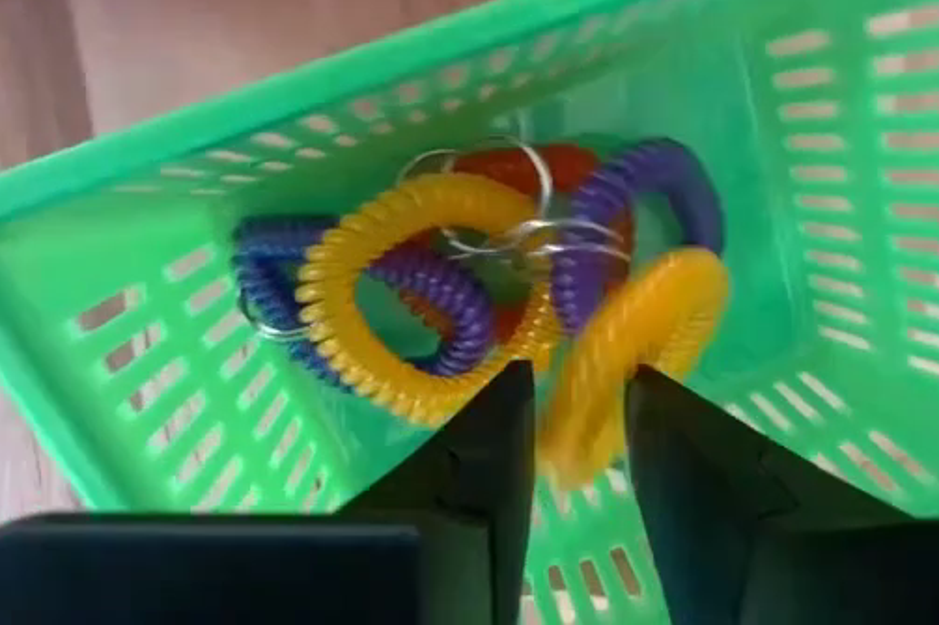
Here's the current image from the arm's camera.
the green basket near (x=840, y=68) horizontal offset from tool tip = right: 52 mm
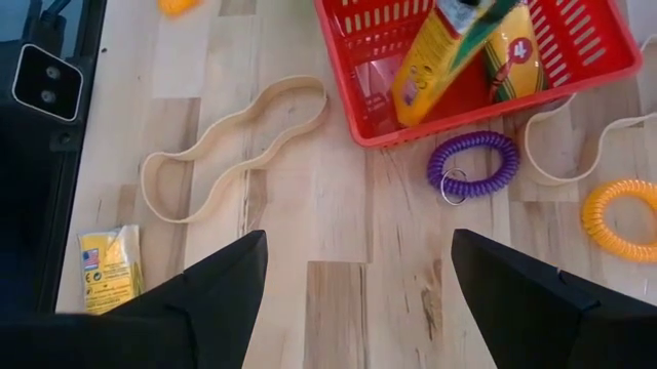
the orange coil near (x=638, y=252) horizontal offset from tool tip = right: 169 mm
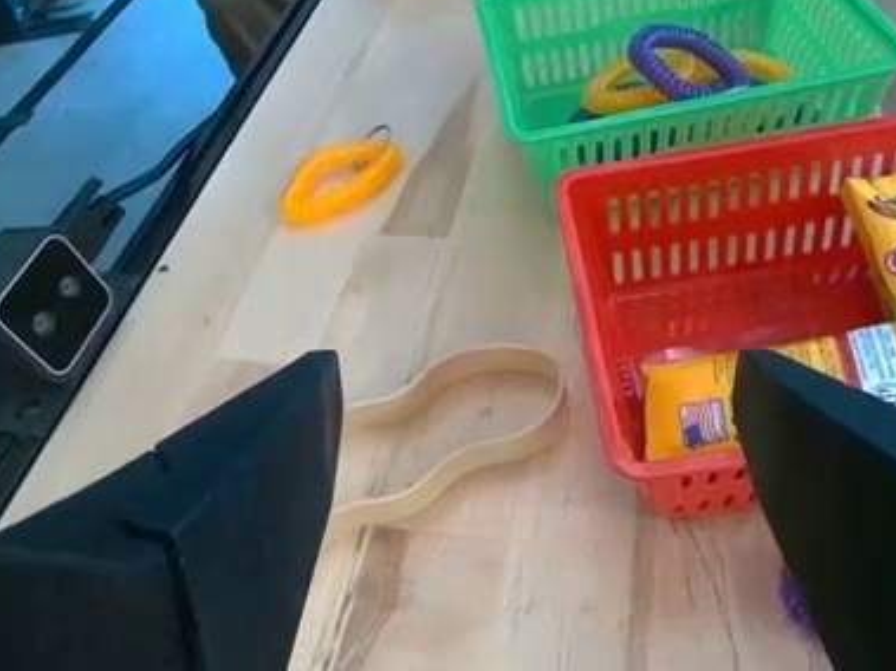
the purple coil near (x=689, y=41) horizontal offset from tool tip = right: 77 mm
